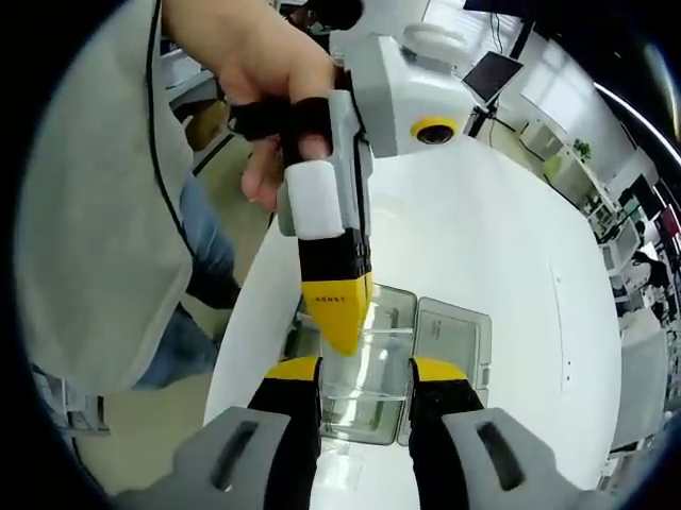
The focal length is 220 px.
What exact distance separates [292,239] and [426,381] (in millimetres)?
252

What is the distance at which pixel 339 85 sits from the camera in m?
0.09

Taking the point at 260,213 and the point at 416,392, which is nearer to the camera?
the point at 416,392

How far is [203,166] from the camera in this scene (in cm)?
125.1

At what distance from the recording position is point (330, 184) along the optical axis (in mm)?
82

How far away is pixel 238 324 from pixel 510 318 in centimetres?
39.3

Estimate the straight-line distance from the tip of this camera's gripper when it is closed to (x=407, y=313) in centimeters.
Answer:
12.5

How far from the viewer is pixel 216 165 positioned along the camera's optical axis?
4.231 feet

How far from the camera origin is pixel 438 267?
31.6 cm

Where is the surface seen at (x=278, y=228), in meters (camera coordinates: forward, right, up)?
(0.293, -0.110, 0.041)

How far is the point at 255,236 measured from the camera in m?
1.10

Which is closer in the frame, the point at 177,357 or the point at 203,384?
the point at 177,357

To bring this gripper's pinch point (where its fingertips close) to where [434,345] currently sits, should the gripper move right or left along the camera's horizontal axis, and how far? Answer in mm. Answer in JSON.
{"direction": "right", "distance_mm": 77}

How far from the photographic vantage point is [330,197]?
0.08 m

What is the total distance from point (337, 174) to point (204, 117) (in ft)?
5.56

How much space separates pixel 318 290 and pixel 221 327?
972mm

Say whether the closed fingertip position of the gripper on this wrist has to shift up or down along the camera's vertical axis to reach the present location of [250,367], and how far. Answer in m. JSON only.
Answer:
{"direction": "down", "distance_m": 0.063}

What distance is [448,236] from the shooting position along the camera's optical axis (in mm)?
351

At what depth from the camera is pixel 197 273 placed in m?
0.36

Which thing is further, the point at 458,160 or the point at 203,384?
the point at 203,384

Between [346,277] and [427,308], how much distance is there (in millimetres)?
180

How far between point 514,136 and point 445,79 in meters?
4.95

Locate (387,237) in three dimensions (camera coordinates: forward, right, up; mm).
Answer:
(323, 43, 31)

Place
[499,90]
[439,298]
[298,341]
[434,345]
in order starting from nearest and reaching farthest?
[298,341]
[434,345]
[439,298]
[499,90]

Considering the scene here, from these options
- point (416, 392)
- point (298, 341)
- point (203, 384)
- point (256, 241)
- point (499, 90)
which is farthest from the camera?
point (256, 241)

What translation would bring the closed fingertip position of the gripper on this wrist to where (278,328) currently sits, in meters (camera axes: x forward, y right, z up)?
(0.104, -0.101, -0.023)

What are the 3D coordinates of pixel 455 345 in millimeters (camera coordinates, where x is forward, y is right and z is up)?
(244, 120, -108)
